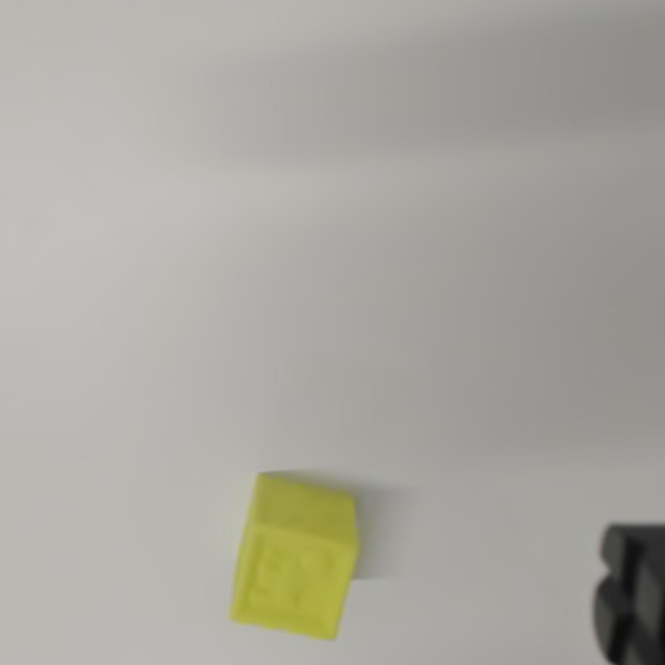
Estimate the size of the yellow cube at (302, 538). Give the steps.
Real size ≈ 7.4 cm
Endpoints: (282, 628), (314, 486)
Apparent size = √((314 - 282)² + (628 - 486)²) = 146 px
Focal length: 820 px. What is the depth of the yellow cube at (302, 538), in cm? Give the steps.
Distance = focal length · real size / apparent size = 820 · 7.4 / 146 = 41.6 cm
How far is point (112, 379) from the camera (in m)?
0.436
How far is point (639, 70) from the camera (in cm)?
39.3
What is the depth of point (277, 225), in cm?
41.5
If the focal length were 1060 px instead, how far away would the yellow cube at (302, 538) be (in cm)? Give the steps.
Distance = focal length · real size / apparent size = 1060 · 7.4 / 146 = 53.7 cm
